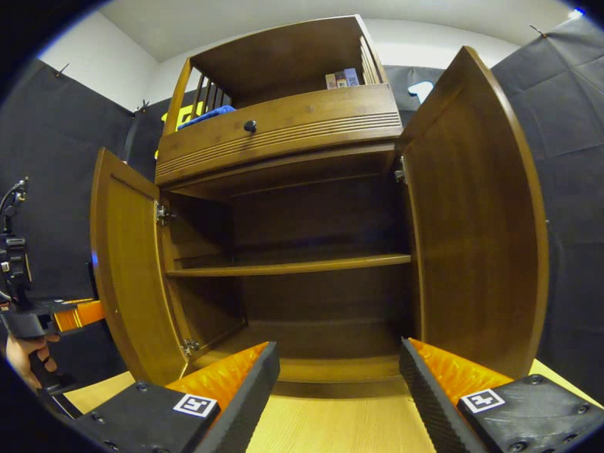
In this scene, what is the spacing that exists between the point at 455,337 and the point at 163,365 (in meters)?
0.57

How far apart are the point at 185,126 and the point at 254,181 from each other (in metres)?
0.28

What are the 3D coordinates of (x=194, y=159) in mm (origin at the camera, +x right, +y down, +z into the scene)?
(-243, -169, 502)

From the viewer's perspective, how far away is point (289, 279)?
0.82 m

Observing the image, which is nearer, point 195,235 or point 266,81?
point 195,235

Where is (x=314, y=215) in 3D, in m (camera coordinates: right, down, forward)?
(0.037, -0.039, 0.784)

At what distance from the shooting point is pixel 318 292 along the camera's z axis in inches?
31.44

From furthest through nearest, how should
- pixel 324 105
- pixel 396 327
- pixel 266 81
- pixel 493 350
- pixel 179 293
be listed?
pixel 266 81 → pixel 396 327 → pixel 179 293 → pixel 324 105 → pixel 493 350

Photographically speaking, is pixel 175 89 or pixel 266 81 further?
pixel 266 81

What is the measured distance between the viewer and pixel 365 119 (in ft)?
1.36

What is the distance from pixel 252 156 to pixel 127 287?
38.6 cm

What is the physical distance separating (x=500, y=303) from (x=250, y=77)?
1060 millimetres

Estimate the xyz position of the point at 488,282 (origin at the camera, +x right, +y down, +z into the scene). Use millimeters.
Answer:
(164, 57, 171)

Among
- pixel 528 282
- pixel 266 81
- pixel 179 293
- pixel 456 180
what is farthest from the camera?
pixel 266 81

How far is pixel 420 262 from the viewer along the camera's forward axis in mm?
369

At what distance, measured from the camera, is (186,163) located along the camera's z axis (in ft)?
1.66

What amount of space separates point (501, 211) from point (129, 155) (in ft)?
4.79

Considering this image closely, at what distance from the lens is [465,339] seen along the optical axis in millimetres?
206

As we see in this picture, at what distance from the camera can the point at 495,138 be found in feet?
0.44

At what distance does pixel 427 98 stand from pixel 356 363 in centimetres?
63.5

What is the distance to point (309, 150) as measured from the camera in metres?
0.44

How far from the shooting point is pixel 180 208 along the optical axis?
1.986ft

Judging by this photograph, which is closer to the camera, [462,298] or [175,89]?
[462,298]
